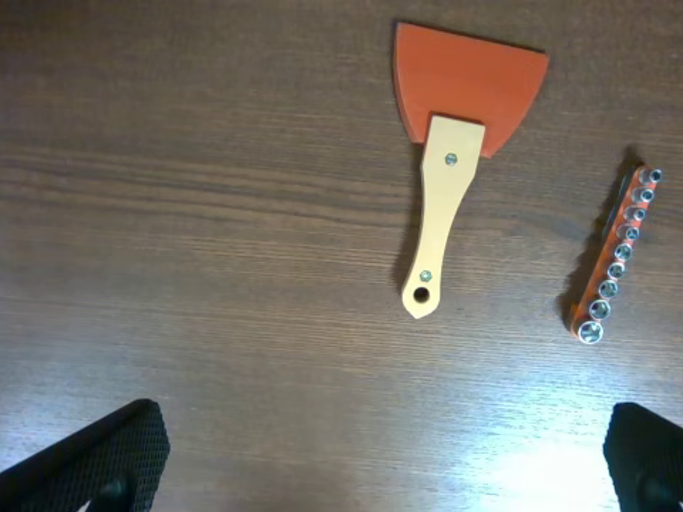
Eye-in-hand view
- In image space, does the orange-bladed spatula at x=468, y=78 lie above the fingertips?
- Yes.
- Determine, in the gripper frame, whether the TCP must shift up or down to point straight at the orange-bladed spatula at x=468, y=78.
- Up.
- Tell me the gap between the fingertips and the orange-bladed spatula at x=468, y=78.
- 25.1 cm.
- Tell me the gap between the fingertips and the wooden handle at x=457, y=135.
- 22.7 cm.
